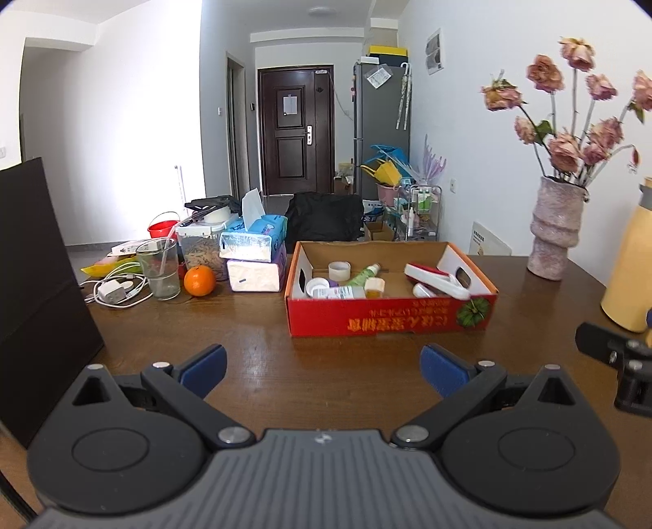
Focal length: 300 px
Which one is more distant from the lens: point (80,258) or point (569,287)? point (80,258)
Which one is more distant from the lens: point (104,212) or point (353,362)? point (104,212)
Which one is more distant from the lens: point (177,93) or point (526,345)? point (177,93)
Distance of point (327,376) from the lens? Report lengths in millimeters. 380 millimetres
Between point (526,345) and point (353,362), what's the distance? Report lengths in millimeters. 288 millimetres
